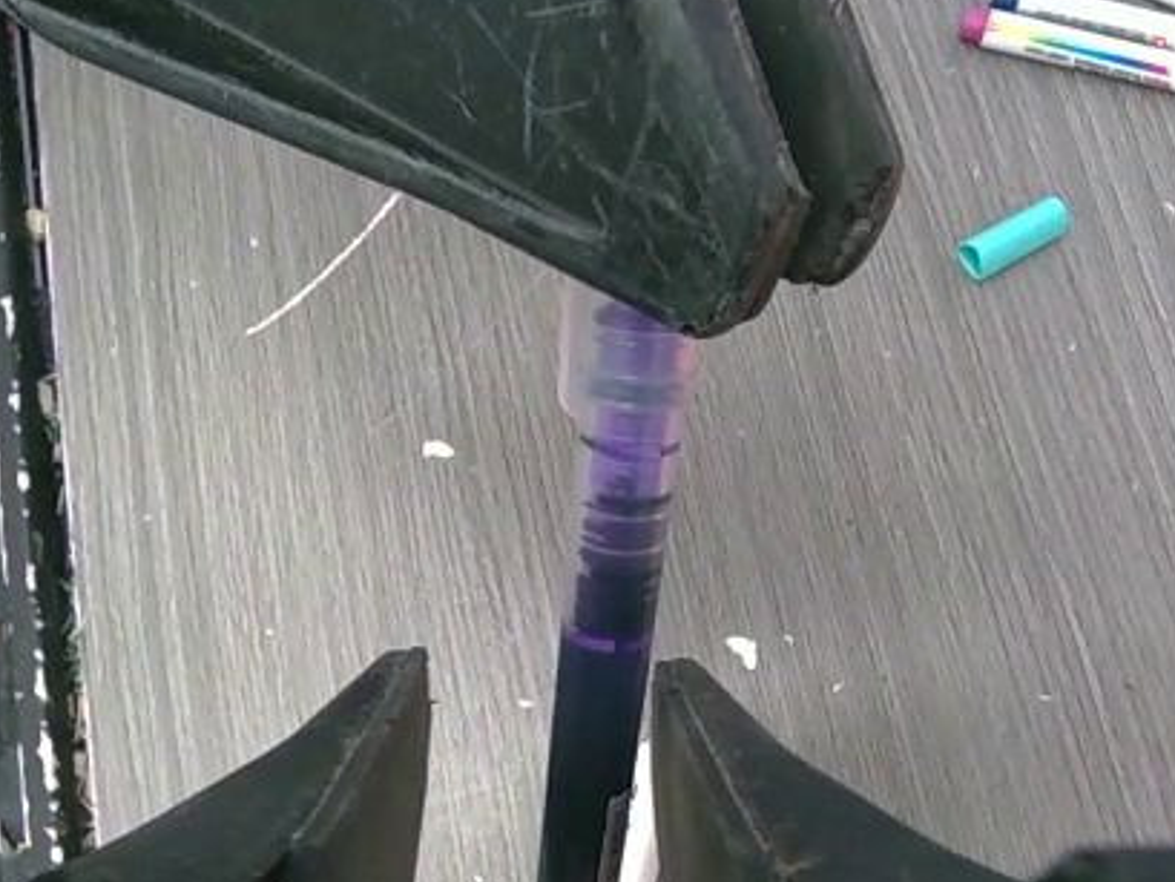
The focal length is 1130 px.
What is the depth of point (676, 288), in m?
0.089
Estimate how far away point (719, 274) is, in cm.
8.6
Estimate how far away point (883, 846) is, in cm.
8.3
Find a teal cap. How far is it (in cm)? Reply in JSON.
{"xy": [1001, 245], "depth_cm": 32.5}
